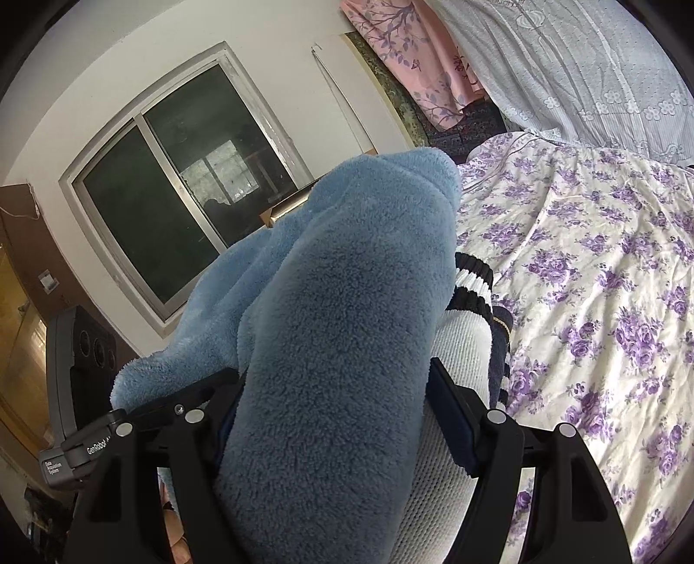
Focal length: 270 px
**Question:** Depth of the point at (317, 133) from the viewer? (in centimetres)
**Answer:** approximately 115.4 cm

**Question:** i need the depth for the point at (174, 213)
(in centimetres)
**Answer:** approximately 115.3 cm

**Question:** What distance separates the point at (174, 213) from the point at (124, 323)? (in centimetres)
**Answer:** approximately 67.6 cm

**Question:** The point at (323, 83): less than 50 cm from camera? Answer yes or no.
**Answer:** no

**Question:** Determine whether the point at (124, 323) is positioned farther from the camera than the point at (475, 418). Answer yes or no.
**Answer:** yes

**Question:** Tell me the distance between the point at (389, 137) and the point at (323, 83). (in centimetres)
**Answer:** approximately 45.6 cm

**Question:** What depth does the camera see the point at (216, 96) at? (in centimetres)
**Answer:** approximately 98.0 cm

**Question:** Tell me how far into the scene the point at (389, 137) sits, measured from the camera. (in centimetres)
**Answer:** approximately 121.9 cm

